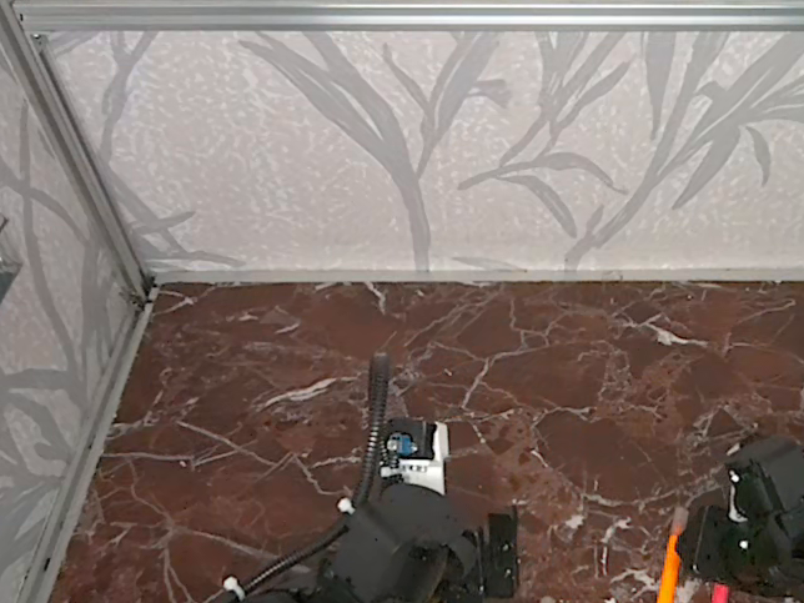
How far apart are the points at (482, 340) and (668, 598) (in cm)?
41.7
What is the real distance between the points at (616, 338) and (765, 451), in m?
0.447
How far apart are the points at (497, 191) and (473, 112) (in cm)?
11.9
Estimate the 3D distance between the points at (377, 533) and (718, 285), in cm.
78.9
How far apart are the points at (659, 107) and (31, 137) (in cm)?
71.8
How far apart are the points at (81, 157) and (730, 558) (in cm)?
86.4
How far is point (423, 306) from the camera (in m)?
1.216
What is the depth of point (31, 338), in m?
1.044
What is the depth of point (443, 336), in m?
1.180
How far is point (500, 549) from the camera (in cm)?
70.0
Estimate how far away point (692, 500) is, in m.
1.026
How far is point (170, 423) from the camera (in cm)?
109.4
